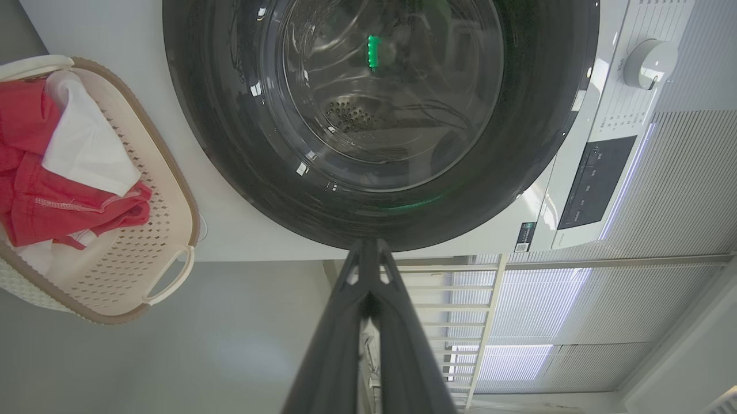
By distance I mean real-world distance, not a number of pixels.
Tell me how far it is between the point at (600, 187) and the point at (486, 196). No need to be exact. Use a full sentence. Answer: From the point at (600, 187) to the point at (486, 196) it is 324 mm.
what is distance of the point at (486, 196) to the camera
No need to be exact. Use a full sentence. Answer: The camera is separated from the point at (486, 196) by 416 mm.
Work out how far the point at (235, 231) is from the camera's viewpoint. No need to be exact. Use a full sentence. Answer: Relative to the camera, the point at (235, 231) sits at a depth of 494 mm.
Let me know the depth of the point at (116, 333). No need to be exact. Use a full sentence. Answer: From where the picture was taken, the point at (116, 333) is about 474 mm away.
